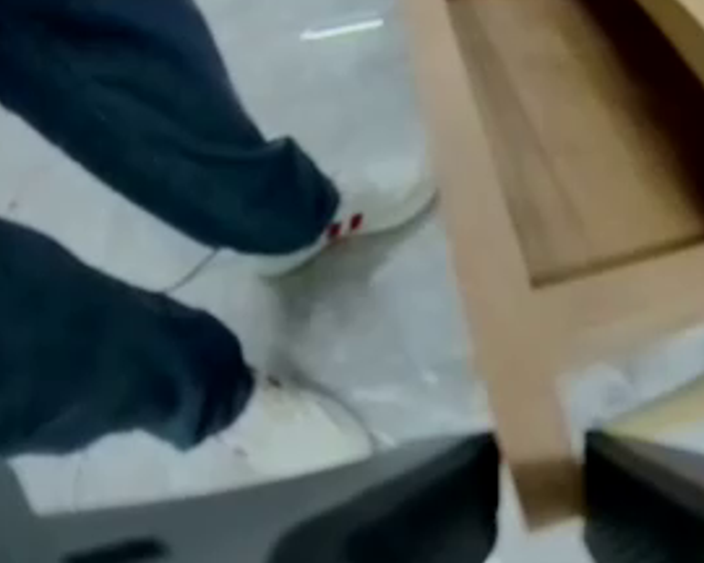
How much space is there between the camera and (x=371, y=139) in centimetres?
70.2

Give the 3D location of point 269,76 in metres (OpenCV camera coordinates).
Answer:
(-0.212, -0.448, 0.885)

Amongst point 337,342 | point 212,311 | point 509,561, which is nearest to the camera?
point 509,561

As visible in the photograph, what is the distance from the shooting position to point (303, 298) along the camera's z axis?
2.063ft

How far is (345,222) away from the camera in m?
0.587

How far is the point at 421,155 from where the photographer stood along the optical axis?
65.3cm

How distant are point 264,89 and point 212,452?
27.71 inches

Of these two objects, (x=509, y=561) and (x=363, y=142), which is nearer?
(x=509, y=561)

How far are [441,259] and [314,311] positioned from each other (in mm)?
203

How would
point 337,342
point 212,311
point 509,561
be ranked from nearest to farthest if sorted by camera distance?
1. point 509,561
2. point 337,342
3. point 212,311

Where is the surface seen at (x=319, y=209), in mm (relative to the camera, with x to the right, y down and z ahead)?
(-45, -93, 544)

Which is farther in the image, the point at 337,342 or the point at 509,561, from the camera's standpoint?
the point at 337,342

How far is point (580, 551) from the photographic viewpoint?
1.222 feet

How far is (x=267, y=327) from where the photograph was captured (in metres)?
0.637

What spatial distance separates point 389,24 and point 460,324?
0.732m

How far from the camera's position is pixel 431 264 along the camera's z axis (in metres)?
0.569

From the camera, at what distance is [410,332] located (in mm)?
548

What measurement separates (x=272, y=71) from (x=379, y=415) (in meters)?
0.775

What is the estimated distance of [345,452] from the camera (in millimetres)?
491

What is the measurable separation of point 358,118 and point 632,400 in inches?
26.28

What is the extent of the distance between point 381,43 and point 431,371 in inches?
28.04

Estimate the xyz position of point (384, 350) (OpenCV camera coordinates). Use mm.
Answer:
(42, 94, 553)
